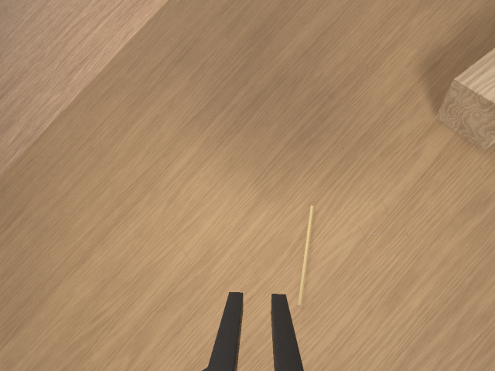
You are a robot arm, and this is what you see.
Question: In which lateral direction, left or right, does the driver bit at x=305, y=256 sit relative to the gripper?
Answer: right

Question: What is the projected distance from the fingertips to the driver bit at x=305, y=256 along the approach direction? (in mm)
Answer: 87

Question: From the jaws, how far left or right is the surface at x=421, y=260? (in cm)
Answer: right: 12.0

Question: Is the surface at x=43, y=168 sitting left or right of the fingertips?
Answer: left

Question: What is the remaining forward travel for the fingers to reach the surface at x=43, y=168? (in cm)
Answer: 25.7

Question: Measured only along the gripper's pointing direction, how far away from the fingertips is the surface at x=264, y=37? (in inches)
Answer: 9.4

